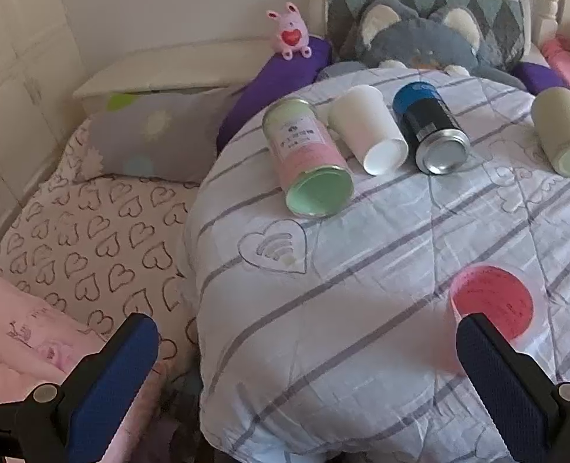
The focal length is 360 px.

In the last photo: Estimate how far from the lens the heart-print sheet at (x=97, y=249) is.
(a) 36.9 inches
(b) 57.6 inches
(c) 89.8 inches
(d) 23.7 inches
a
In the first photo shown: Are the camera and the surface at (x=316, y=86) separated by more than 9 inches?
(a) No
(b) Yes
b
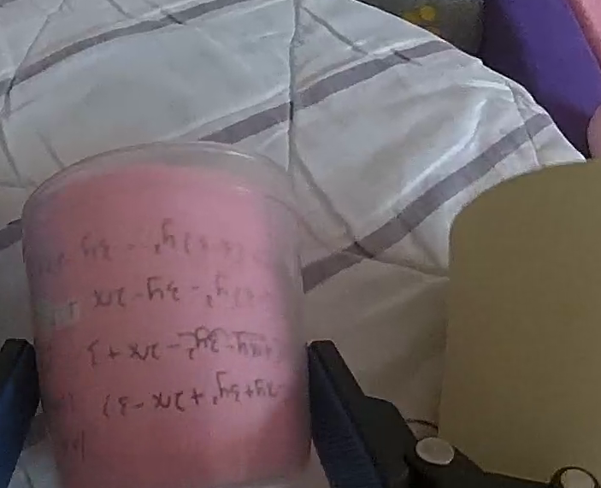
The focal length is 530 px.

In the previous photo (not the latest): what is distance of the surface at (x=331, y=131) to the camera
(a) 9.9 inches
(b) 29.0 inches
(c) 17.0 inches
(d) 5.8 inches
c
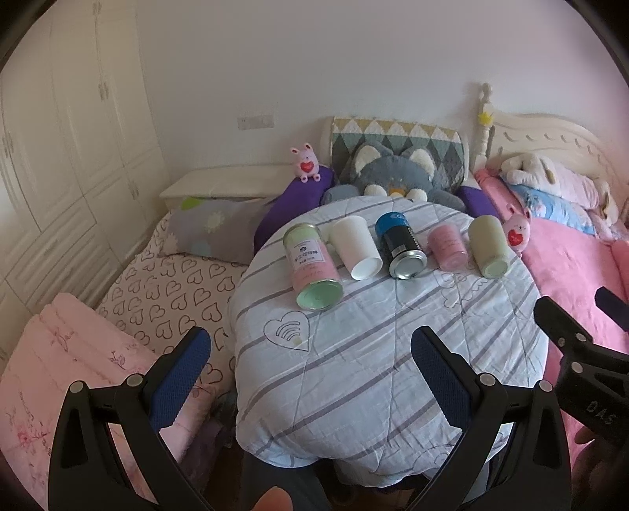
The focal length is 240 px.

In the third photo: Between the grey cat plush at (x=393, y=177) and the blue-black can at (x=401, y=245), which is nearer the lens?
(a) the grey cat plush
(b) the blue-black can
b
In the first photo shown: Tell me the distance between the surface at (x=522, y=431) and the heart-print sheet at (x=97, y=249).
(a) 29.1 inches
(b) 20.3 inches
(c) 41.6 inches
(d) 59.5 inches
c
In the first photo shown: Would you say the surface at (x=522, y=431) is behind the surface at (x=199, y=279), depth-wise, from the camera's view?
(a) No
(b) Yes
a
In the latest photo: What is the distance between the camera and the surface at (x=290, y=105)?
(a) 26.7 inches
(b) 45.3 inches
b
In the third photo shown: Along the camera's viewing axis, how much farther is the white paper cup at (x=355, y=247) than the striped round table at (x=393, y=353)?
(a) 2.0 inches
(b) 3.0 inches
b
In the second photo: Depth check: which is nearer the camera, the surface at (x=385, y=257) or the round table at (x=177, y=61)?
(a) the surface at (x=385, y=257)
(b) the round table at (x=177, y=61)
a
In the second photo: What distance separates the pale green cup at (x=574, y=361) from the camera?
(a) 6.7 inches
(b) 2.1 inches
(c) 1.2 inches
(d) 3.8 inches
d
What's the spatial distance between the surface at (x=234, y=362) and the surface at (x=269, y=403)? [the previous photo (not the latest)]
0.4 inches
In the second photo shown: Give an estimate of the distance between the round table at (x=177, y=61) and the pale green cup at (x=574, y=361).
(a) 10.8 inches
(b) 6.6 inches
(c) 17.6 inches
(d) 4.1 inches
b
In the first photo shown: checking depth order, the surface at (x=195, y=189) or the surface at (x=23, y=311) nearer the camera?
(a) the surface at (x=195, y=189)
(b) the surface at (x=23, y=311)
b
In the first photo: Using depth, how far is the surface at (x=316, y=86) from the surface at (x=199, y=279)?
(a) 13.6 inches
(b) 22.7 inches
a
